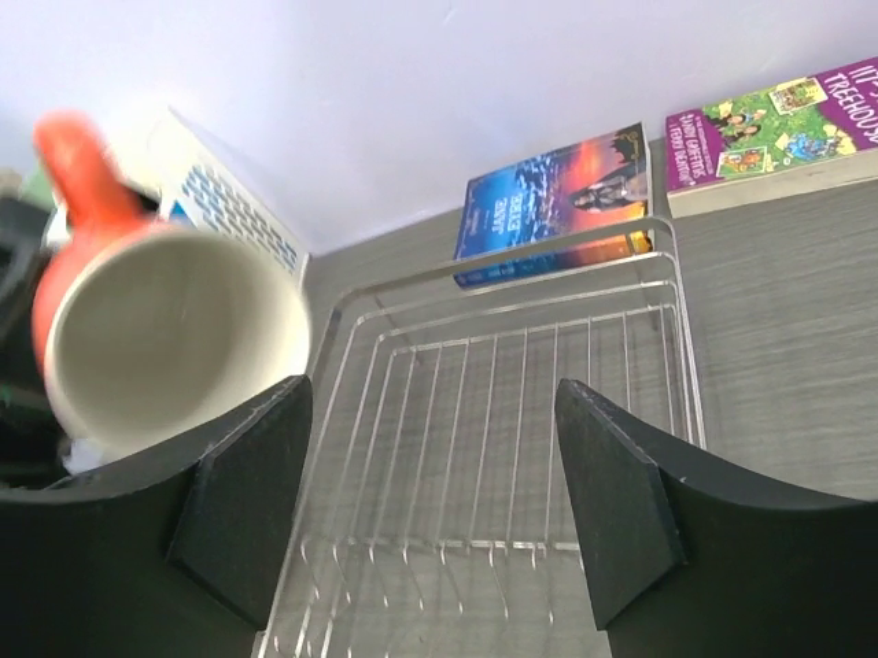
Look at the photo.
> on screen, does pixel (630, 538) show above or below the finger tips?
Pixel (630, 538) appears below the finger tips in the photo.
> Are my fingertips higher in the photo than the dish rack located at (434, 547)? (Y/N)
Y.
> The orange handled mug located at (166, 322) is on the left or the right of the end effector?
Left, as far as I can tell.
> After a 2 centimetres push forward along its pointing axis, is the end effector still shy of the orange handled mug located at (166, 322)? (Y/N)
Y.
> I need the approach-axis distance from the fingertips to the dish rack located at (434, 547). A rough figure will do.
0.06 metres or so.
